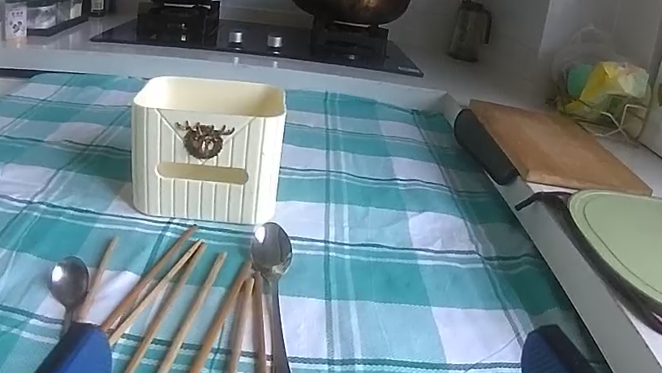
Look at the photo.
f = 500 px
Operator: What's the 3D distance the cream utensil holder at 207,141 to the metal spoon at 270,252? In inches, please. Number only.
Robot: 5.0
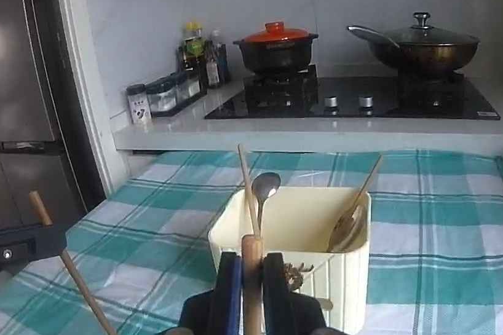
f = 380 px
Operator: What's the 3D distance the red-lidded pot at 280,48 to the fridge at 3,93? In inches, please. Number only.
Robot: 35.6
